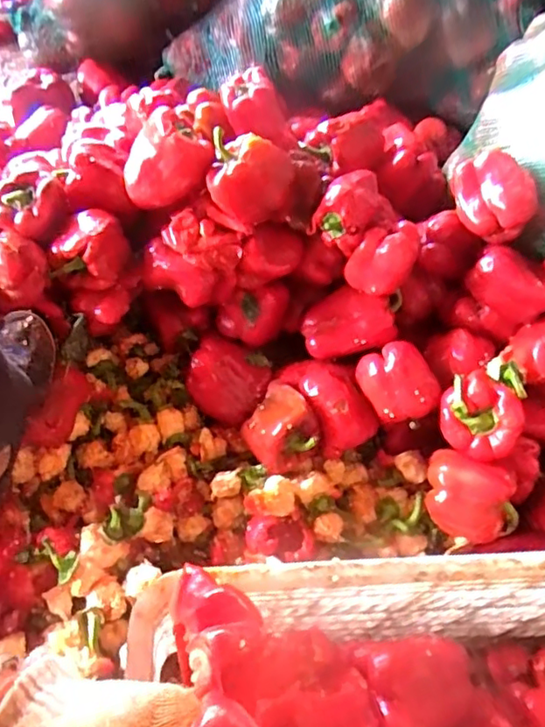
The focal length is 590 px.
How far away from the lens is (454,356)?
0.76m

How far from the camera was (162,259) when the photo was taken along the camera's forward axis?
710mm

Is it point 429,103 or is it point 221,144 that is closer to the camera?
point 221,144

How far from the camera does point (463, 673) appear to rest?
0.58m

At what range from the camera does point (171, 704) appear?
27.6 cm

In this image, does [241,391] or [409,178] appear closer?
[241,391]

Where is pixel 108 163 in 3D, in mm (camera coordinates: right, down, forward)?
(-206, -251, 715)

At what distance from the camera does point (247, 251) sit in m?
0.71

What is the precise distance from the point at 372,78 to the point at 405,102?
0.254 ft

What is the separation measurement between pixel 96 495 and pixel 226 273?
30.5 cm

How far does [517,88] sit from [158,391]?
0.66 m

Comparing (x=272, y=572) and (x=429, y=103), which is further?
(x=429, y=103)

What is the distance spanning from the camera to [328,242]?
28.41 inches

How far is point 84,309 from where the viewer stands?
0.71m

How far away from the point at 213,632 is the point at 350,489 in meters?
0.47

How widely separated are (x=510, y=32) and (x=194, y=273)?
30.15 inches

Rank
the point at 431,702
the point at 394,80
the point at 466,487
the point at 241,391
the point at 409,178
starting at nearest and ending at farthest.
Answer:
the point at 431,702 → the point at 466,487 → the point at 241,391 → the point at 409,178 → the point at 394,80

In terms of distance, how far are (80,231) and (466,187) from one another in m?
0.48

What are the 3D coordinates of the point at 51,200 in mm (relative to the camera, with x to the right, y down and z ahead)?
(-267, -197, 685)

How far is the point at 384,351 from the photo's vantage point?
0.71 m

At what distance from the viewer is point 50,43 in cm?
107.6

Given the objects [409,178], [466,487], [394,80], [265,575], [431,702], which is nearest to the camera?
[265,575]

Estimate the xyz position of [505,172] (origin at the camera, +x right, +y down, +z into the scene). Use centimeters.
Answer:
(28.2, -23.2, 71.4)
